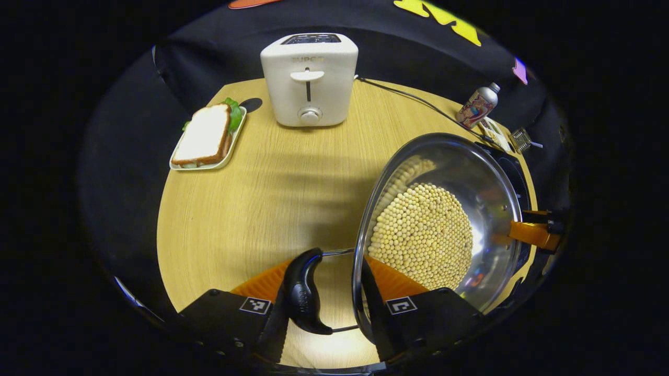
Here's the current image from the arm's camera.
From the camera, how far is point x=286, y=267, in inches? Approximately 4.6 inches
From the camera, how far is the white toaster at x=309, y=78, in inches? Approximately 5.3 inches
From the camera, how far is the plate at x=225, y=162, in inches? Approximately 7.3 inches
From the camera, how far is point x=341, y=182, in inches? Approximately 7.7 inches
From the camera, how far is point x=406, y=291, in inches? Approximately 3.2 inches
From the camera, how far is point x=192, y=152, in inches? Approximately 6.3 inches
